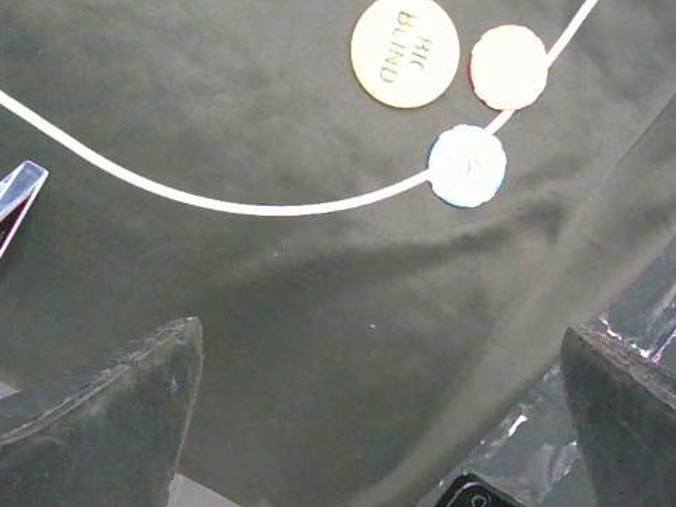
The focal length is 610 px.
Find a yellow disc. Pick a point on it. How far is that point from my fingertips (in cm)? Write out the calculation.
Where the fingertips would meet: pixel (378, 334), depth ≈ 14.9 cm
Yellow disc: pixel (405, 45), depth ≈ 27.8 cm
Ahead = object depth - fingertip depth = 27.8 - 14.9 = 12.9 cm
Right of the fingertips ≈ 1.0 cm
Down from the fingertips ≈ -11.7 cm
Straight-line distance = sqrt(ahead^2 + right^2 + down^2) = sqrt(12.9^2 + 1.0^2 + (-11.7)^2) = 17.4 cm
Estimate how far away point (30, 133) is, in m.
0.26
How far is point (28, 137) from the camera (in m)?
0.26
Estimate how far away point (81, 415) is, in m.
0.09
